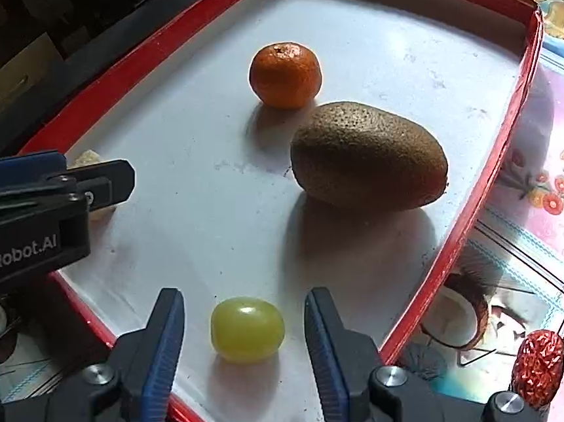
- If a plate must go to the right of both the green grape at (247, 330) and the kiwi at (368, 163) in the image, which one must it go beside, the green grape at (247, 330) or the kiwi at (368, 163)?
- the kiwi
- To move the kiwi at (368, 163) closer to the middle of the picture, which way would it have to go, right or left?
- left
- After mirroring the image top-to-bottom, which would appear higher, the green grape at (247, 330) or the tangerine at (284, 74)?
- the green grape
